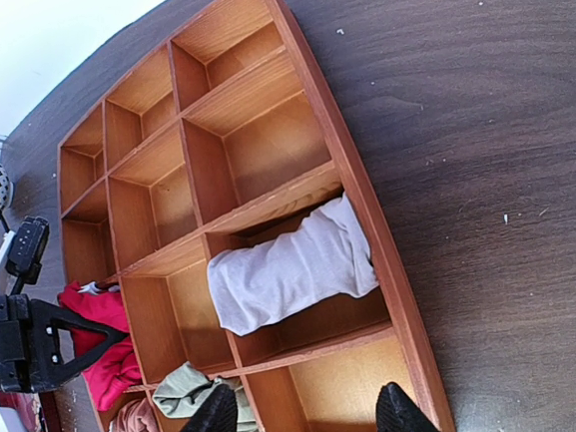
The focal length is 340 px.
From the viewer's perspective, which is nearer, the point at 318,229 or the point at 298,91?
the point at 318,229

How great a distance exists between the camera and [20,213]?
45.1 centimetres

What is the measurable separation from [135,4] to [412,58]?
361 millimetres

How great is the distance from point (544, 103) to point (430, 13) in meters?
0.100

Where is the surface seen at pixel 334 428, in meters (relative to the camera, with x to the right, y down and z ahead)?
(0.029, 0.135, 0.185)

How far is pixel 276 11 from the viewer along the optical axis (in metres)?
0.191

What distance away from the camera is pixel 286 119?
0.231 meters

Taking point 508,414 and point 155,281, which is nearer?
point 508,414

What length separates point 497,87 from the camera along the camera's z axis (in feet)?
0.558

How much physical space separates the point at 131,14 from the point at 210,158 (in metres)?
0.308

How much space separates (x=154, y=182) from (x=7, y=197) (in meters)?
0.430

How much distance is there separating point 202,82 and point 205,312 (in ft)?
0.601

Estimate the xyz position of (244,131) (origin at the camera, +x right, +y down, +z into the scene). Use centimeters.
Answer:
(-3.3, -6.3, 24.6)

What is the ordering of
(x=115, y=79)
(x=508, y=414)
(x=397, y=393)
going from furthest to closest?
(x=115, y=79) > (x=508, y=414) > (x=397, y=393)

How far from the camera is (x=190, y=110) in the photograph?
211 mm

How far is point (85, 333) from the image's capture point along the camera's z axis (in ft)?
0.741

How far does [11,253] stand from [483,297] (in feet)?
1.102

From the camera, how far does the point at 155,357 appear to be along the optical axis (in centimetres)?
21.8

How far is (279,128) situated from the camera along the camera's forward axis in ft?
0.762

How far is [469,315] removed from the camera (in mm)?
163

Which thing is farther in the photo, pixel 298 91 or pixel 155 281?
pixel 155 281

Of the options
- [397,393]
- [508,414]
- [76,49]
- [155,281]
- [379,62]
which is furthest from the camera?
[76,49]

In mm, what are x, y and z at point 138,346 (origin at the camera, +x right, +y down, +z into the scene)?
(-106, 91, 211)
